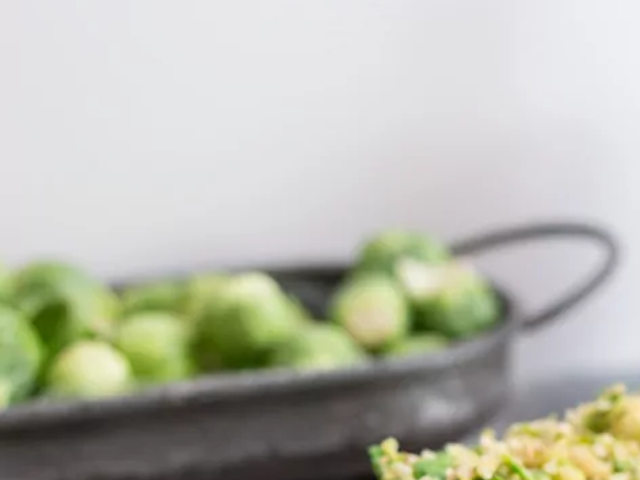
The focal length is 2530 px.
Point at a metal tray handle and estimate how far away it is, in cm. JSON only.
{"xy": [541, 236], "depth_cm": 103.8}
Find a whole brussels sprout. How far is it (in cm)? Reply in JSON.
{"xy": [242, 322], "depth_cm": 89.2}
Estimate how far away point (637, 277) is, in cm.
113.6
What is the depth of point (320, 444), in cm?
85.7
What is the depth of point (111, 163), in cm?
101.2
